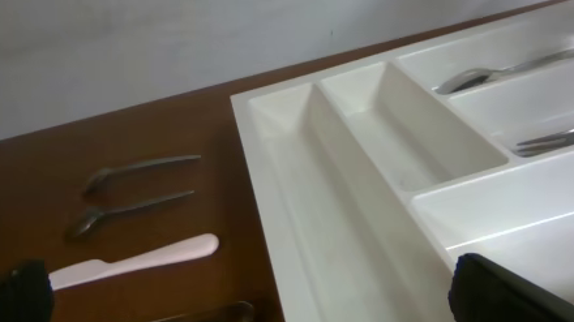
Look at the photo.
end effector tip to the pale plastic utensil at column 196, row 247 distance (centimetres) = 26
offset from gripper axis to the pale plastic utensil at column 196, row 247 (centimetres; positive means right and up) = -5, -17
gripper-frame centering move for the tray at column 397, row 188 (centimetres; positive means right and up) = 10, -9
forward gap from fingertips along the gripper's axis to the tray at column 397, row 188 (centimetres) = 17
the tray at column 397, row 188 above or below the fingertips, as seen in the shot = above
